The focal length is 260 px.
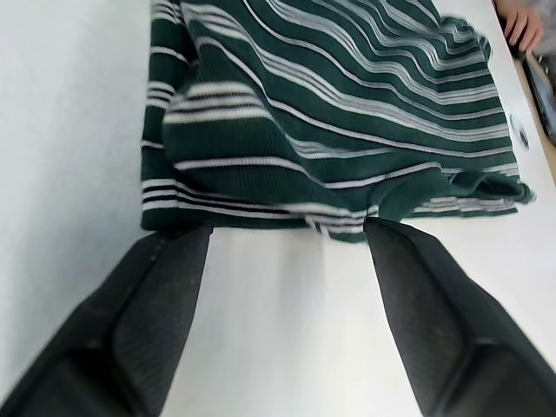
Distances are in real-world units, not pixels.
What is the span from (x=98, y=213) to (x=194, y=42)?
72 millimetres

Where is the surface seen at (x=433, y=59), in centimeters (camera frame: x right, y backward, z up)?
(13.9, -23.9, 14.7)

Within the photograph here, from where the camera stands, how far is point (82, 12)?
0.315 feet

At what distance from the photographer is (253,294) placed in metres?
0.108

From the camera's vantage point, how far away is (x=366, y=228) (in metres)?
0.099

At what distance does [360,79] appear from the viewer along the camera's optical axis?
179 mm

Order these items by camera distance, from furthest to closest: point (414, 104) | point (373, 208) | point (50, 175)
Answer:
1. point (414, 104)
2. point (373, 208)
3. point (50, 175)

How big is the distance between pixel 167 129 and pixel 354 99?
124mm

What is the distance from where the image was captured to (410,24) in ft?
0.819

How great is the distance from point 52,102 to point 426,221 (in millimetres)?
204

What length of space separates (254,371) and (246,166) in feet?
0.258

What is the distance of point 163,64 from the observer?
0.098m

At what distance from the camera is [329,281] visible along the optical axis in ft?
0.411

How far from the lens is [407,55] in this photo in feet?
0.736

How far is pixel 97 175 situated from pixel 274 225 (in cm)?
6.7

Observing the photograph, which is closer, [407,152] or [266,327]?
[266,327]

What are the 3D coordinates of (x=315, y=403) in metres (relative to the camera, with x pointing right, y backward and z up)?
(0.015, -0.111, -0.077)

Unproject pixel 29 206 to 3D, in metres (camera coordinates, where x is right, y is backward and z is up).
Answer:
(-0.076, -0.079, 0.004)

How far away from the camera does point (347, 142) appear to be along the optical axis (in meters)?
0.158

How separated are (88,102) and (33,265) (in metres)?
0.056

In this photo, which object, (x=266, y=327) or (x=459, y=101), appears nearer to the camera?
(x=266, y=327)

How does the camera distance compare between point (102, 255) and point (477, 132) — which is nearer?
point (102, 255)

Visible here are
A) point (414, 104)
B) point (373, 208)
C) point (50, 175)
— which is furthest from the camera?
point (414, 104)
